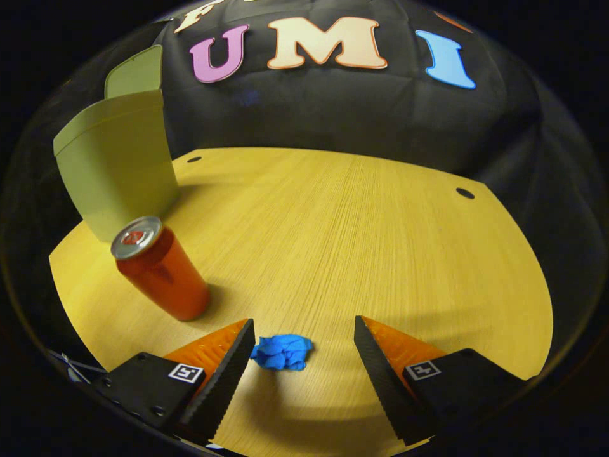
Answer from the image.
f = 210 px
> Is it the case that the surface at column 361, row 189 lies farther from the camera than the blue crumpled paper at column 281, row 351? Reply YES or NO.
YES
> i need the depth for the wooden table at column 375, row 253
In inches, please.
10.6
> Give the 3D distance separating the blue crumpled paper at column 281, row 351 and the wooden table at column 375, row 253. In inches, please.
7.5
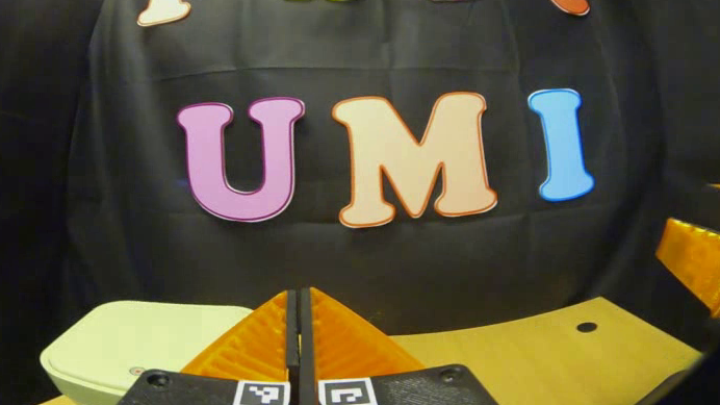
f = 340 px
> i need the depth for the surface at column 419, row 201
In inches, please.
27.6
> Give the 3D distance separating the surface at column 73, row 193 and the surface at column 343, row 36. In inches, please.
33.3
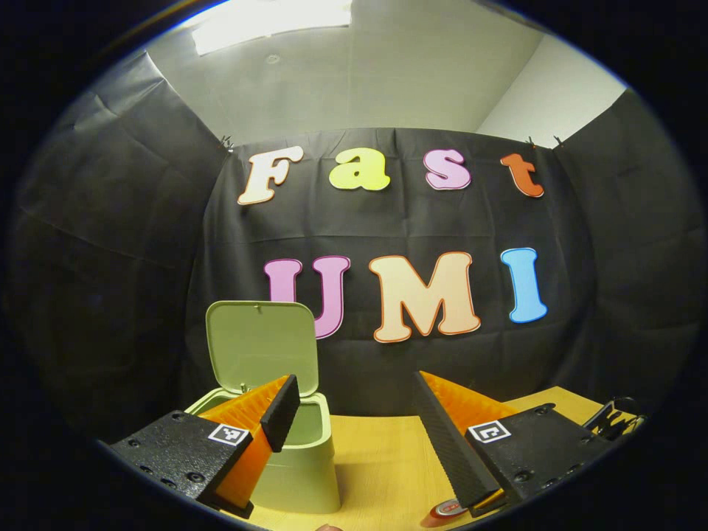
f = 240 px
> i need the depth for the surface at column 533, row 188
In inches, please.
28.9
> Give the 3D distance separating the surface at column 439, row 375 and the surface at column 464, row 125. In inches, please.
99.9
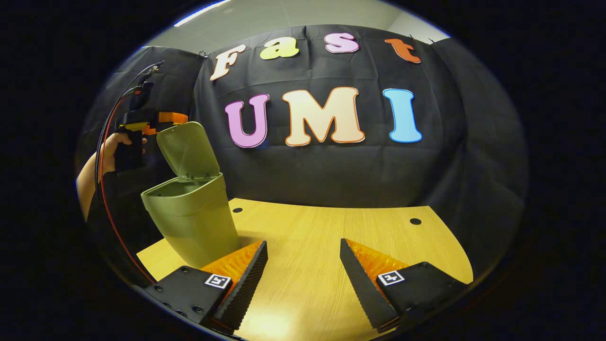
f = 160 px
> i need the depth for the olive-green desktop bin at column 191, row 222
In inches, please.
9.9
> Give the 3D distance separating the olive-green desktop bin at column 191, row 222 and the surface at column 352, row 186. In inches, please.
26.2
